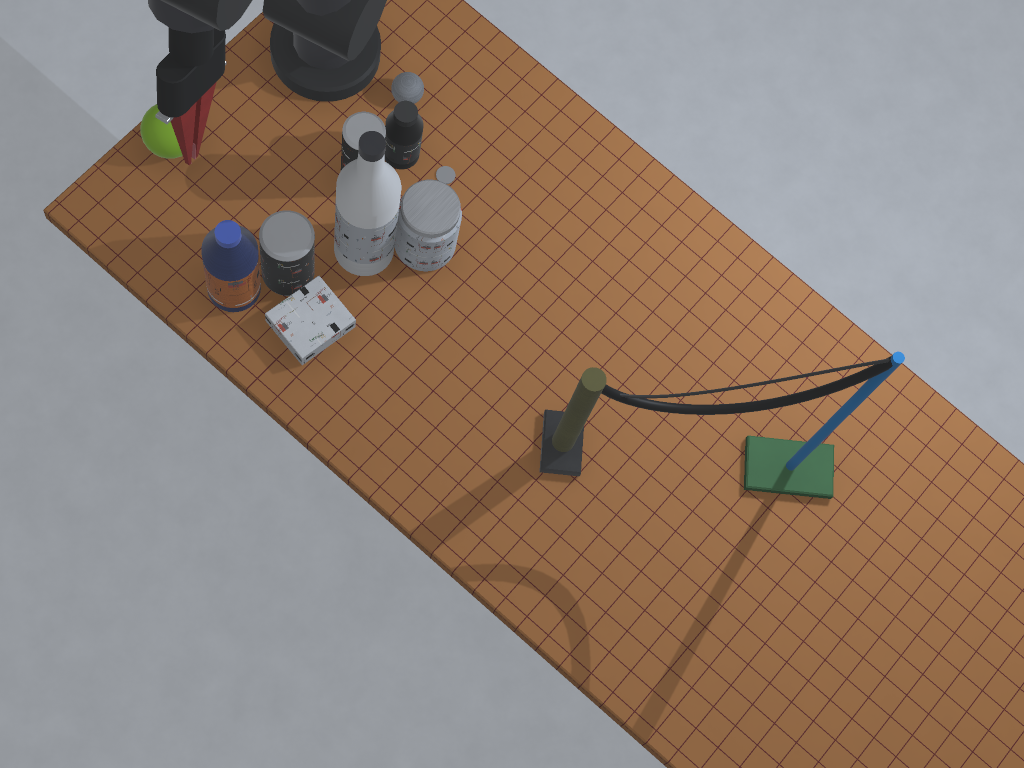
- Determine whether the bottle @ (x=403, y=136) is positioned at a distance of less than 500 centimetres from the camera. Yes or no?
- Yes.
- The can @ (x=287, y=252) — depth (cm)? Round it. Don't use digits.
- Two hundred two centimetres.
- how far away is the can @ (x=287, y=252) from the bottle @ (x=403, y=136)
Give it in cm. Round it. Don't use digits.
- Twenty-three centimetres.
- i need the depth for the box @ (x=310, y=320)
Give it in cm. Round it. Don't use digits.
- Two hundred ten centimetres.
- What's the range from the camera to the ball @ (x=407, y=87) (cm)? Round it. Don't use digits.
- Two hundred twenty centimetres.
